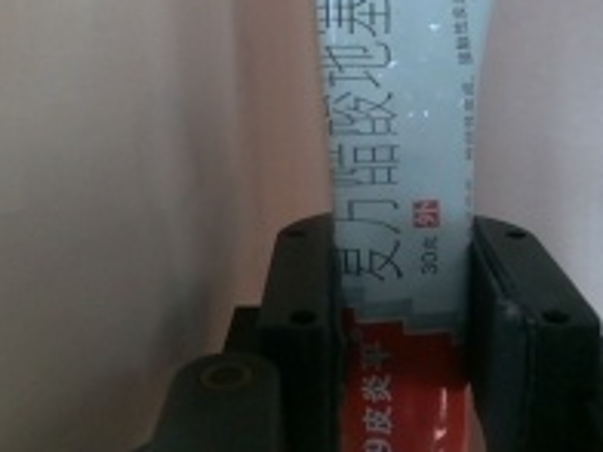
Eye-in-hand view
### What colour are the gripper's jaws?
Black

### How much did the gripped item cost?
I can't tell its price from the photo.

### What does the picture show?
A black gripper holds a white and red tube with Chinese writing, against a pale, blurry background.

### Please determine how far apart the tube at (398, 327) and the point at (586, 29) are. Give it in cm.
8.1

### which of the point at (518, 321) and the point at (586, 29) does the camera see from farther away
point at (586, 29)

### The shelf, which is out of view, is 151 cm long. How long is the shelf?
The shelf is 151 cm long.

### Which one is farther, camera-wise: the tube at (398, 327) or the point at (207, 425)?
tube at (398, 327)

